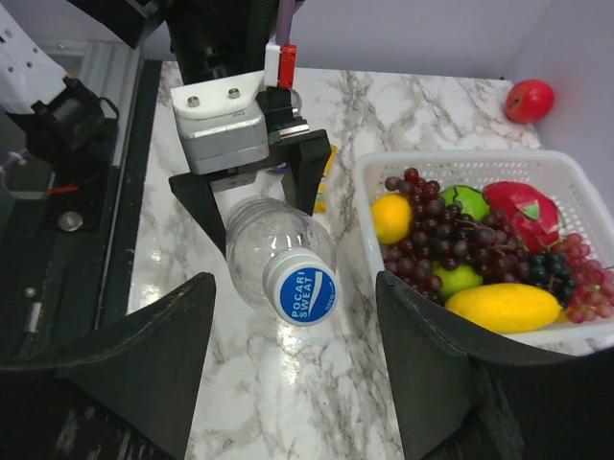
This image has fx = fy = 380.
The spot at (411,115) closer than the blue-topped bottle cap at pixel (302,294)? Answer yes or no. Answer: No.
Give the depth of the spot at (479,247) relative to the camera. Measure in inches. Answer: 17.5in or so.
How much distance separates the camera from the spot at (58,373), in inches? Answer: Approximately 2.3in.
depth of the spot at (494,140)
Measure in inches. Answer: About 27.5in from the camera.
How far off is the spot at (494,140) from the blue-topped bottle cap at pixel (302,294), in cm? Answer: I'd say 67.3cm.
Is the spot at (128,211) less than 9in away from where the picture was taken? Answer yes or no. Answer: No.
